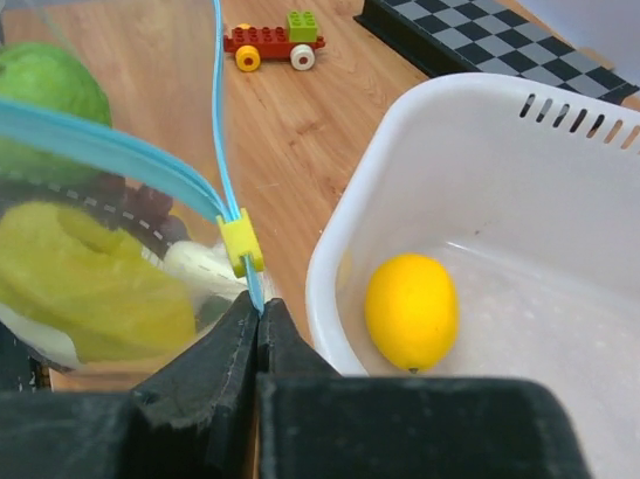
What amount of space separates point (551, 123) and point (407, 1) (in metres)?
0.37

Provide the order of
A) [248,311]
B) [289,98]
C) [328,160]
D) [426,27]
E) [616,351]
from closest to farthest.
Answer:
[248,311]
[616,351]
[328,160]
[289,98]
[426,27]

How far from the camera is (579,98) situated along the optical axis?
357mm

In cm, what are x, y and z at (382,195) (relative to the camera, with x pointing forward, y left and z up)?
(33.7, -4.0, 2.9)

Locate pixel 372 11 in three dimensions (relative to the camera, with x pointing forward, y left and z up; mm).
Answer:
(654, -67, 295)

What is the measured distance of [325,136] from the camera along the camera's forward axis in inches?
20.74

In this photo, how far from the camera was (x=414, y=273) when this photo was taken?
1.157 ft

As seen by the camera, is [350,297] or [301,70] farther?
[301,70]

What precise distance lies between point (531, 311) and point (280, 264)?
0.685 feet

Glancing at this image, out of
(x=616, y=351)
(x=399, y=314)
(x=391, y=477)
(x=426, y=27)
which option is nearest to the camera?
(x=391, y=477)

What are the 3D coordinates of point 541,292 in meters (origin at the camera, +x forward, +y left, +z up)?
(0.434, -0.185, -0.045)

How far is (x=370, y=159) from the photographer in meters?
0.30

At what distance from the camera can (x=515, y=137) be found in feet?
1.23

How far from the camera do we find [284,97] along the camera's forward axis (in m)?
0.56

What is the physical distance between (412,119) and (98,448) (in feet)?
1.07

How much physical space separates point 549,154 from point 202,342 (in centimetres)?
34.5

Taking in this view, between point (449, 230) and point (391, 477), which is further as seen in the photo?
point (449, 230)

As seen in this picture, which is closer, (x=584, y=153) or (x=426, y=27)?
(x=584, y=153)

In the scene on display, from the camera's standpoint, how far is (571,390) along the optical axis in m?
0.38

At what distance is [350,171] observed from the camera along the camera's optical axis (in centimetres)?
49.8

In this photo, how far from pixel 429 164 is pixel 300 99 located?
22.5 centimetres

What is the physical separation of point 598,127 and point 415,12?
35.4 centimetres

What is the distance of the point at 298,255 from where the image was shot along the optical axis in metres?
0.43
